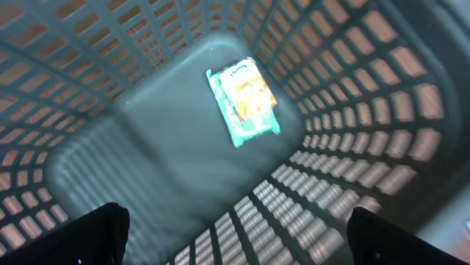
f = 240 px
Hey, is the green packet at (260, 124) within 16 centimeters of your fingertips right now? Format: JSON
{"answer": false}
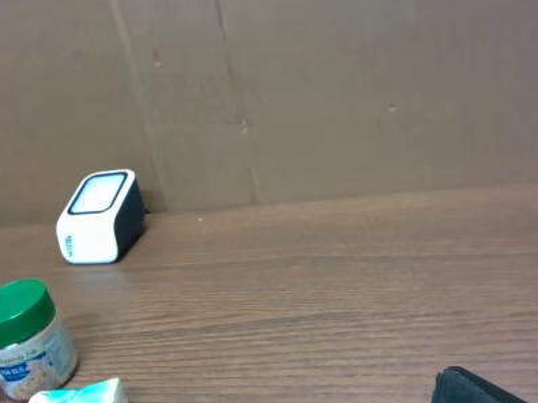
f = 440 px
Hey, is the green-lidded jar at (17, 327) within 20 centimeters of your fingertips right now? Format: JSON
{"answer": false}
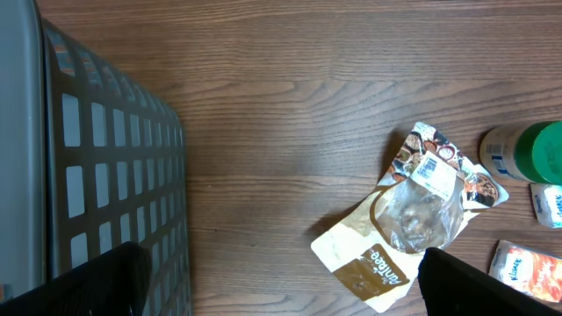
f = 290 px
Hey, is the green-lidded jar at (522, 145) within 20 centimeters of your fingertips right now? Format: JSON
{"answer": false}
